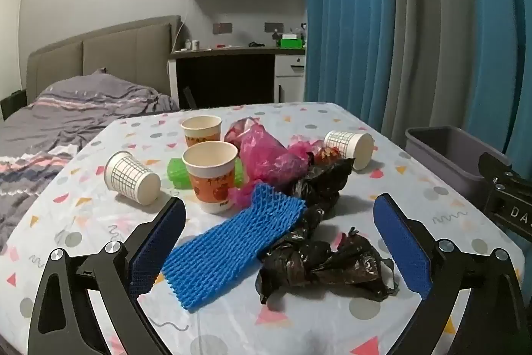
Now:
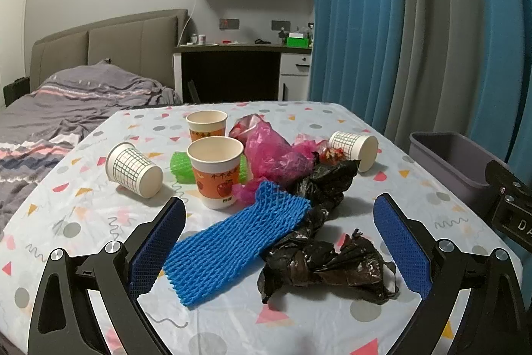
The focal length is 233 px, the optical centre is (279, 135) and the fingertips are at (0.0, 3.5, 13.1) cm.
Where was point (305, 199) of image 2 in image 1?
[300, 200]
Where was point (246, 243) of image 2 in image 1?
[243, 246]
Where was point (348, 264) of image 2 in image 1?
[345, 262]
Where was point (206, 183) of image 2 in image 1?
[203, 188]
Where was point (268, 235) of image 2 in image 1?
[264, 237]
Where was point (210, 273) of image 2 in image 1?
[209, 276]
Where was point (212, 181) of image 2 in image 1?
[208, 186]
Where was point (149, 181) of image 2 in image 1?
[147, 188]
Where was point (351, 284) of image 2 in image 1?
[348, 283]
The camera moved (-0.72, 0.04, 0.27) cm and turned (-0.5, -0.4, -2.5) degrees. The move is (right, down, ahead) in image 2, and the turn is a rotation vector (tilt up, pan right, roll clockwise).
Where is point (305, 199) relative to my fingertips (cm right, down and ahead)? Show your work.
In image 1: (300, 200)
Lens distortion: small
Corrected for the turn = (300, 200) rotated by (0.5, 0.4, 2.5) degrees = (299, 199)
Disparity in x = 299 - 305 = -6 px, too small to triangulate
Depth: about 28.3 cm
Right of the camera: about 3.2 cm
Down from the camera: about 8.1 cm
From the fingertips = (right, down, depth) - fingertips = (3.2, 8.1, 28.3) - (0.0, 3.5, 13.1) = (3.2, 4.6, 15.2) cm
Between the fingers? no
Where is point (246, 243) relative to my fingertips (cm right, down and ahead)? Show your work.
In image 1: (243, 246)
Lens distortion: too large to triangulate
Depth: about 23.3 cm
Right of the camera: about -3.6 cm
Down from the camera: about 11.9 cm
From the fingertips = (right, down, depth) - fingertips = (-3.6, 11.9, 23.3) - (0.0, 3.5, 13.1) = (-3.6, 8.4, 10.2) cm
Between the fingers? no
